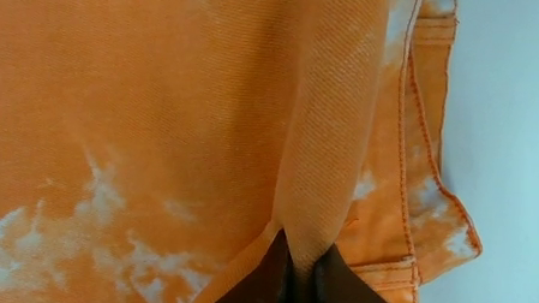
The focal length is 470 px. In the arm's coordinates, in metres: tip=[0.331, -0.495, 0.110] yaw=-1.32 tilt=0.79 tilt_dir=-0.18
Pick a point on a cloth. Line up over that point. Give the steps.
Cloth: at (168, 76)
Going straight down, the gripper lands at: (251, 201)
Offset right in the image ≈ -0.030 m
Offset up in the image ≈ 0.053 m
Image right, in the arm's axes = (cos(yaw), sin(yaw)) = (cos(-1.32), sin(-1.32)) = (0.248, -0.969)
Image up, in the arm's axes = (-sin(yaw), cos(yaw)) = (0.969, 0.248)
Move = offset right × image right + offset up × image up = -0.030 × (0.248, -0.969) + 0.053 × (0.969, 0.248) = (0.044, 0.042) m
Target = tip + move = (0.331, -0.495) + (0.044, 0.042) = (0.375, -0.453) m
Length of the move = √(0.044² + 0.042²) = 0.061 m
Lined up before moving (within 0.02 m)? 0.061 ≥ 0.02, so no
